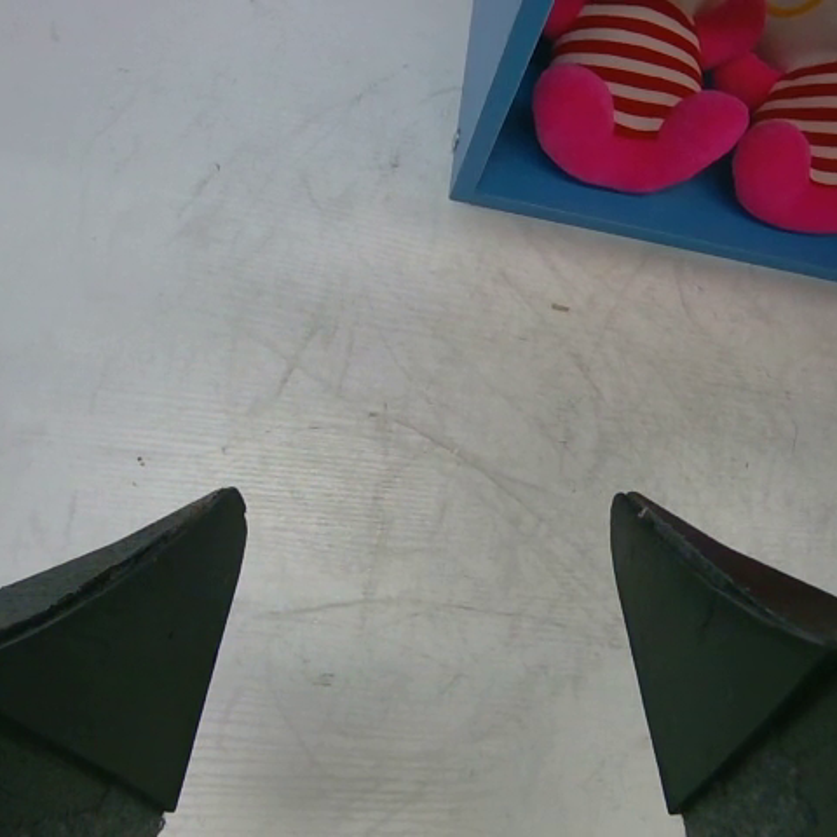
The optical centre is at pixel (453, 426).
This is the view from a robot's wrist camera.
(1) How is the toy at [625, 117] positioned relative to the gripper's fingertips? Answer with x, y, z in m, where the camera axes are x right, y forward, z up.
Solution: (0.092, 0.196, 0.173)
